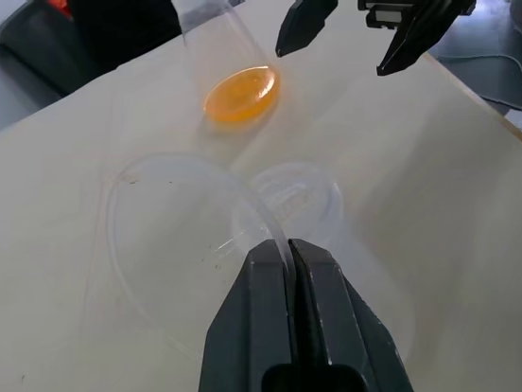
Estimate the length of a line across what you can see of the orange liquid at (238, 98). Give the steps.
Actual span ~ 9.2 cm
Endpoints: (210, 116), (278, 74)
Span in pixels = sqrt((278 - 210)**2 + (116 - 74)**2) = 80 px
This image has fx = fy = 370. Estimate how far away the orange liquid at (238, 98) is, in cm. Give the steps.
Distance = focal length * actual span / span in pixels = 370 * 9.2 / 80 = 42.5 cm
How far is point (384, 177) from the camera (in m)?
0.287
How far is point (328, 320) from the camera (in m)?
0.065
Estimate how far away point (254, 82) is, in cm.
42.8
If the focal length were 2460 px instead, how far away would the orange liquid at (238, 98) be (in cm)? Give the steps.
Distance = focal length * actual span / span in pixels = 2460 * 9.2 / 80 = 282.9 cm
